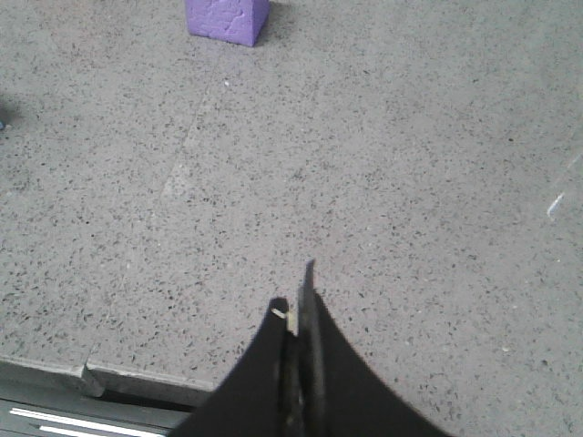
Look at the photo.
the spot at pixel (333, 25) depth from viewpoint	43 cm.
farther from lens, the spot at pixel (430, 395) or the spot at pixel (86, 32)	The spot at pixel (86, 32).
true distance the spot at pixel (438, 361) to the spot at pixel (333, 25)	32 cm.
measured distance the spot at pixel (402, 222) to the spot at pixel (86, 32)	31 cm.
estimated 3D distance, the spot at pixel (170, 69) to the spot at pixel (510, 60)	30 cm.
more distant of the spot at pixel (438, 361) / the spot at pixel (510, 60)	The spot at pixel (510, 60).
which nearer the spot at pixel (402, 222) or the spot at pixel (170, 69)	The spot at pixel (402, 222).
